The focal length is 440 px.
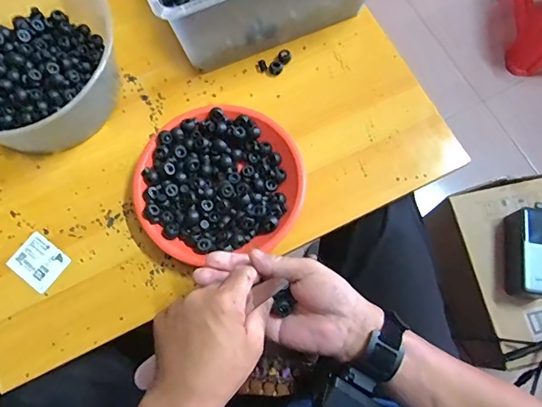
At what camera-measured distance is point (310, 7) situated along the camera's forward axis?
1.797 feet

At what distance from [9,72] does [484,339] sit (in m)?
0.74

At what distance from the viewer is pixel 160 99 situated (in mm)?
571

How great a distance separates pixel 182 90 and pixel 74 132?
14.5 centimetres

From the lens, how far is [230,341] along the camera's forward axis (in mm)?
350

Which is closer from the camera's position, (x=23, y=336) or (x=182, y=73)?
(x=23, y=336)

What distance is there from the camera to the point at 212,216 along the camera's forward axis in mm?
502

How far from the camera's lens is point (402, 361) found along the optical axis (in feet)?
1.29

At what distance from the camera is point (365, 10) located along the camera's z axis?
1.970ft

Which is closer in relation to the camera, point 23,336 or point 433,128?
point 23,336

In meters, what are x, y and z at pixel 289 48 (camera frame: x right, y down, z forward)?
(0.025, -0.210, 0.592)

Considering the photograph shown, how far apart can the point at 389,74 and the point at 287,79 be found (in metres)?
0.13

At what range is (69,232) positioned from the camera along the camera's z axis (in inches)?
20.47

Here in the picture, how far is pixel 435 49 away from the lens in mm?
1120

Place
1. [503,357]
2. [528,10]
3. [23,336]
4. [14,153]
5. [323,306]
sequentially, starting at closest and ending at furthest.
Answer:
[323,306]
[23,336]
[14,153]
[503,357]
[528,10]

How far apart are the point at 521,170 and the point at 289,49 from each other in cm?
70.8

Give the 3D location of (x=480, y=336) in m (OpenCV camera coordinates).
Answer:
(0.316, 0.201, 0.658)

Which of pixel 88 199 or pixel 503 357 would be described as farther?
pixel 503 357

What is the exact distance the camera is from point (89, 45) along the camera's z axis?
1.860 feet

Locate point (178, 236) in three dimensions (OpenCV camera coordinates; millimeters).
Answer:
(-105, 37, 496)

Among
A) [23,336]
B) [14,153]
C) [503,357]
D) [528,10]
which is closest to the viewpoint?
[23,336]

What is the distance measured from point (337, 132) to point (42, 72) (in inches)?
14.60

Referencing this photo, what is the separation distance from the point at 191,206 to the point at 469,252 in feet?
1.44
